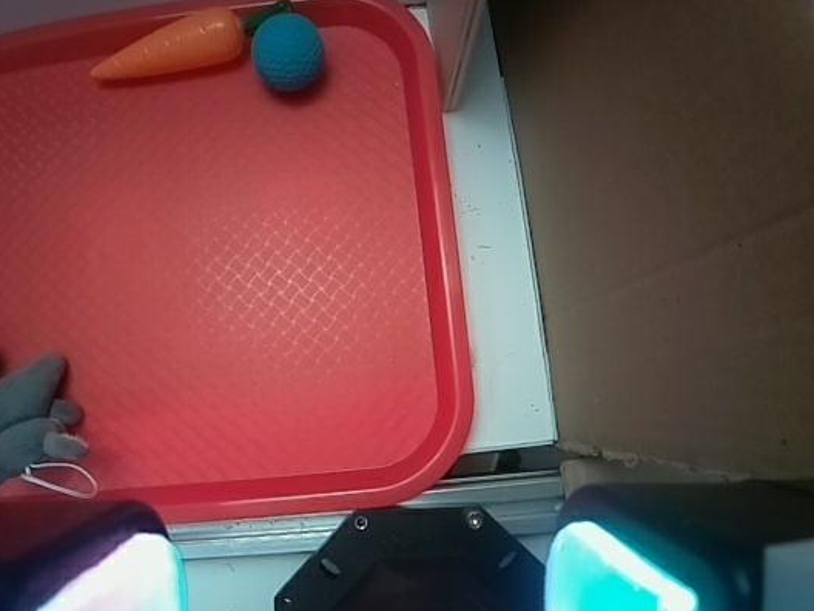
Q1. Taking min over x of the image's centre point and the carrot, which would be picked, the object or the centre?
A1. the object

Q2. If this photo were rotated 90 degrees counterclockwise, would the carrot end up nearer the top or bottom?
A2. bottom

